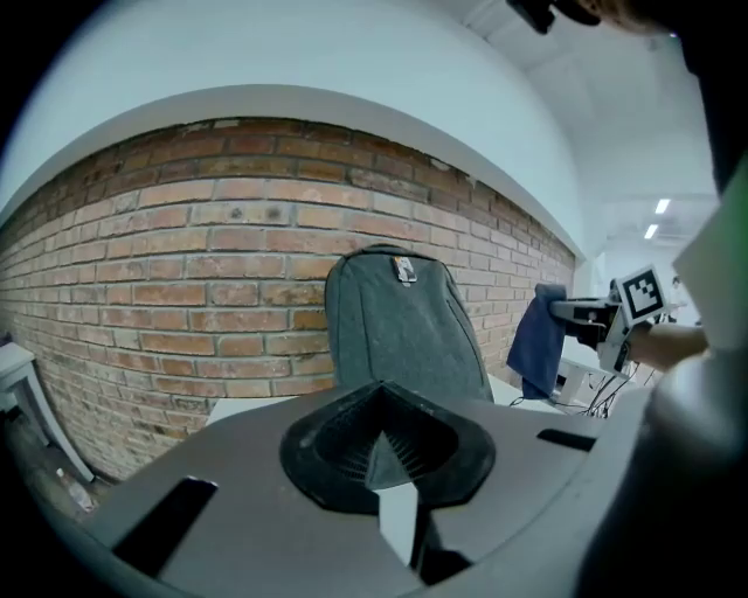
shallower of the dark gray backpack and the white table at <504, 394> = The dark gray backpack.
